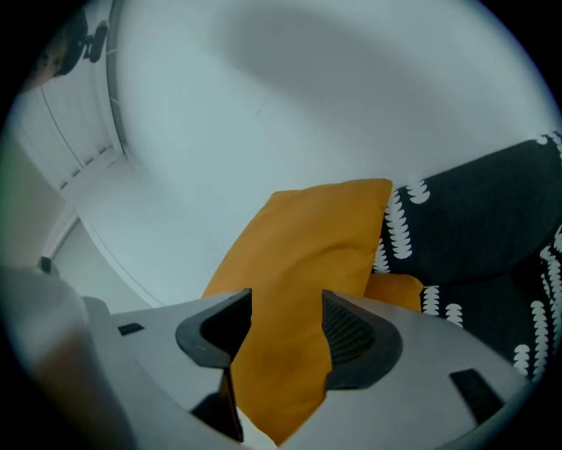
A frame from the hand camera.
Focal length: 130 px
<question>Guess how far the spot at x=248, y=150 is from the lens.</question>
<answer>41.2 cm.</answer>
<question>Guess how far the spot at x=386, y=134 is from the lens.</question>
<answer>20.9 cm.</answer>
<question>Guess how far the spot at x=362, y=144 is from the lens.</question>
<answer>25.3 cm.</answer>
<question>Guess how far the spot at x=239, y=163 is from the lens.</question>
<answer>47.0 cm.</answer>
